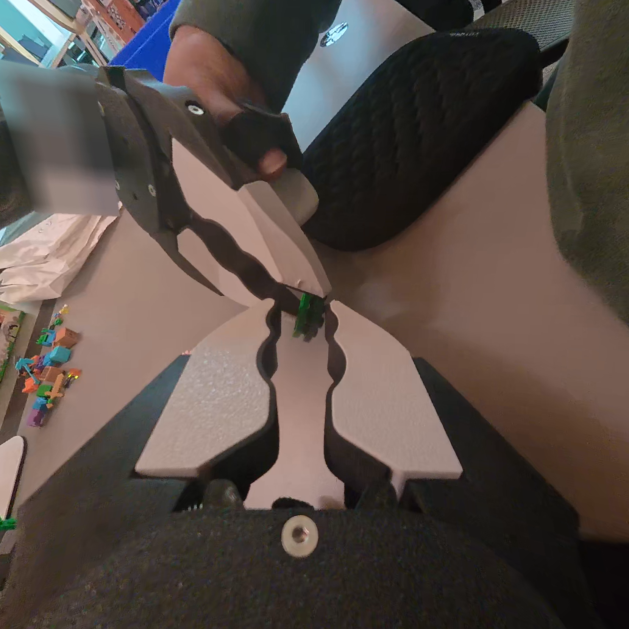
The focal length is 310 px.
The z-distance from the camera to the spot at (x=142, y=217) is 18.0 cm.
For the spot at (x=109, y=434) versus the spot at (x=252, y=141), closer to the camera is the spot at (x=109, y=434).
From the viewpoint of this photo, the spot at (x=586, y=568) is 9.6 cm away.
